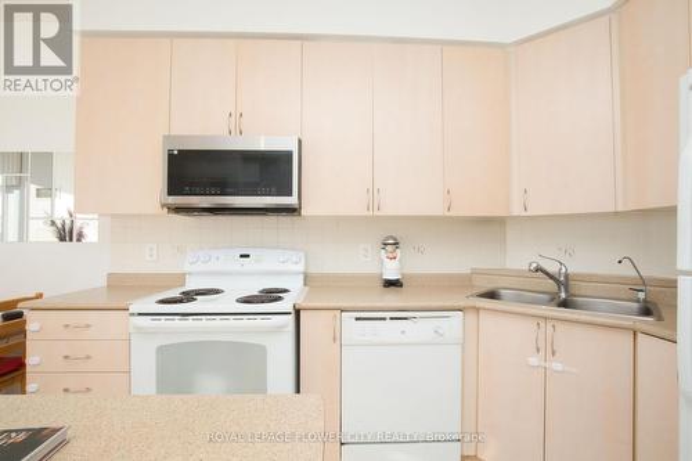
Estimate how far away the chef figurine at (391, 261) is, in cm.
204.1
